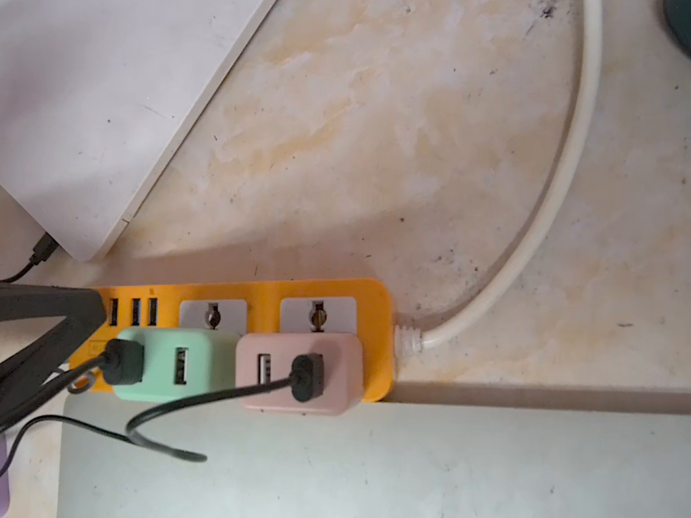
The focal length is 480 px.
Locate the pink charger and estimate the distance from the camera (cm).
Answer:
(332,379), 15.5 cm

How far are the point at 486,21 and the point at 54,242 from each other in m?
0.254

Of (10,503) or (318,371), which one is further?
(10,503)

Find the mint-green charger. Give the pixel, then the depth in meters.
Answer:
[153, 372], 0.163 meters

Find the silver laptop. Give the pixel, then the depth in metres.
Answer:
(507, 493), 0.198 metres

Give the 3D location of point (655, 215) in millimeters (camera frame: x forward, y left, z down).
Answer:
(226, -128, -15)

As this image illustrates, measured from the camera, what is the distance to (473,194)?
0.239 metres

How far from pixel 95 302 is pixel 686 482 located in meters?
0.250

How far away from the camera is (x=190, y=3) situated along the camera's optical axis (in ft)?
0.872

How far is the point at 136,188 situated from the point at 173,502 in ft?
0.507

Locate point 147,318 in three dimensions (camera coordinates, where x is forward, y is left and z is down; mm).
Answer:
(218, 97, 27)

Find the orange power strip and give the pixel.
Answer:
(375,297)

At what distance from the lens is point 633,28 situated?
24.4cm

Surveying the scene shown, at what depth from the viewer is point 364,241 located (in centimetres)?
24.1

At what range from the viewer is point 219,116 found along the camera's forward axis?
267 mm

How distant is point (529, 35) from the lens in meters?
0.251

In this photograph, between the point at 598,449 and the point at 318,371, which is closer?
the point at 318,371

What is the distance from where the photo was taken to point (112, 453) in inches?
8.80

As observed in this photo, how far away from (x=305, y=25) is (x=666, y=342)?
8.71 inches

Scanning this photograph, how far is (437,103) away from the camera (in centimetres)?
25.0

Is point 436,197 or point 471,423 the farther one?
point 436,197
